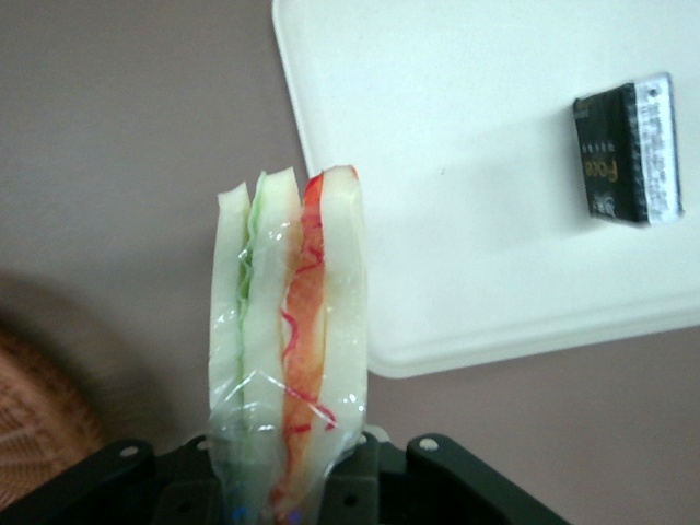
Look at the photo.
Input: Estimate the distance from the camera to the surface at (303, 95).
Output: Approx. 26.1 centimetres
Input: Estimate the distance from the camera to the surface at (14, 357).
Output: Approx. 26.5 centimetres
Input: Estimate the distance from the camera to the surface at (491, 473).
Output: Approx. 10.2 centimetres
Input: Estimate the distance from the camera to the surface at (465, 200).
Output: Approx. 27.2 centimetres
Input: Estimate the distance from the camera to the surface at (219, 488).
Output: Approx. 9.4 centimetres
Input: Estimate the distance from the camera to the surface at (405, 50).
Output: Approx. 25.3 centimetres
